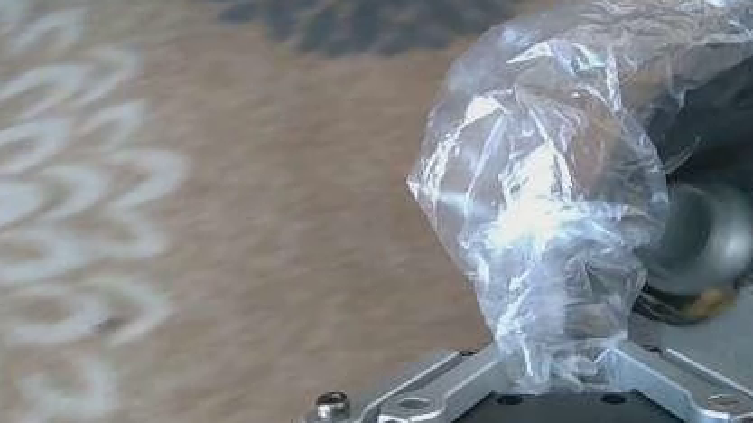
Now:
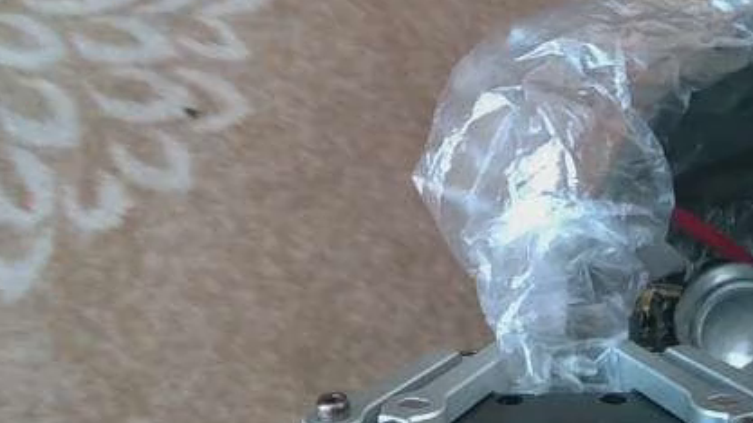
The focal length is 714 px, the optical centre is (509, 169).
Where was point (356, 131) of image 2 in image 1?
[284, 313]
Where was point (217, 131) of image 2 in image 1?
[137, 340]
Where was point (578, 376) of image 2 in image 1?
moved
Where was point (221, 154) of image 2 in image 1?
[143, 365]
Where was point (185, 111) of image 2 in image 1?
[101, 323]
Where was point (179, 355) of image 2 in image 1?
out of view
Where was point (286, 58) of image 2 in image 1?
[204, 244]
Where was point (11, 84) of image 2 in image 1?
out of view
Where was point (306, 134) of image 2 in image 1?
[230, 327]
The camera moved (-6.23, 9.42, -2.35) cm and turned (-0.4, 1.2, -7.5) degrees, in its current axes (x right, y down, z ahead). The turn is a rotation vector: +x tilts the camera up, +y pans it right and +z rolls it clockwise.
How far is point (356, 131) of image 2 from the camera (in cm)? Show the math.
Same point in image 1: (284, 313)
Lens distortion: small
With the camera's turn undone = (284, 313) rotated by (0.4, -1.2, 7.5) degrees = (251, 277)
Disparity in y = 277 - 131 = 146 px
Pixels from centre = 277 - 169 = 108 px
Depth = (focal length * move down - pixels from centre * move ahead) / disparity = (714 * 9.42 - 108 * (-2.35)) / 146 = (6725.88 - (-253.8)) / 146 = 6979.68 / 146 = 47.8 cm
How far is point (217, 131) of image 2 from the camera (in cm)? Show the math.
Same point in image 1: (137, 340)
Lens distortion: small
With the camera's turn undone = (137, 340) rotated by (0.4, -1.2, 7.5) degrees = (99, 285)
Disparity in y = 285 - 131 = 154 px
Pixels from centre = 285 - 169 = 116 px
Depth = (focal length * move down - pixels from centre * move ahead) / disparity = (714 * 9.42 - 116 * (-2.35)) / 154 = (6725.88 - (-272.6)) / 154 = 6998.48 / 154 = 45.4 cm
